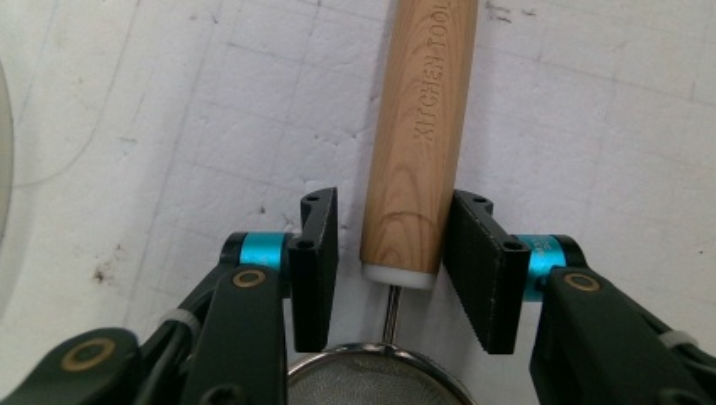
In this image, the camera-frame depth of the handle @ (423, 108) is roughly 9 centimeters.
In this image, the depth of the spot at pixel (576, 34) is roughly 11 centimeters.
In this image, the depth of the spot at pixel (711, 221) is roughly 11 centimeters.
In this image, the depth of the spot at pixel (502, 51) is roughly 11 centimeters.
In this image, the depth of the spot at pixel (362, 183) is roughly 11 centimeters.
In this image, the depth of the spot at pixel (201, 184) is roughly 11 centimeters.
